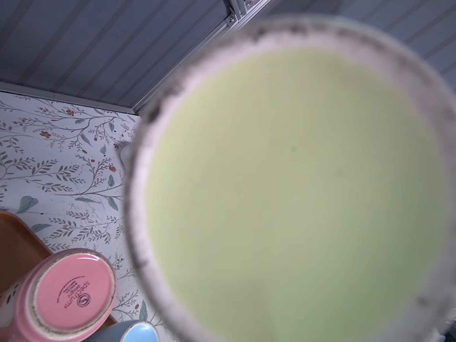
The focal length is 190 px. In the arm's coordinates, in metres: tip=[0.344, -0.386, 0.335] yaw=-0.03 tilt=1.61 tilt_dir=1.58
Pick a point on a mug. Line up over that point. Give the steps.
Mug: pixel (58, 304)
Where the gripper would land: (173, 323)
Gap right in the picture: about -0.032 m
Gap up in the picture: about 0.057 m
Picture right, in the arm's axes = (cos(yaw), sin(yaw)) = (cos(-0.03), sin(-0.03)) = (1.000, -0.030)
Picture up, in the arm's axes = (-sin(yaw), cos(yaw)) = (0.030, 1.000)
Move = gap right * picture right + gap up * picture up = -0.032 * (1.000, -0.030) + 0.057 * (0.030, 1.000) = (-0.030, 0.058) m
New position = tip + move = (0.344, -0.386) + (-0.030, 0.058) = (0.314, -0.328) m
Length of the move = sqrt((-0.030)^2 + 0.058^2) = 0.065 m
Already lined up (within 0.02 m)? 0.065 >= 0.02, so no
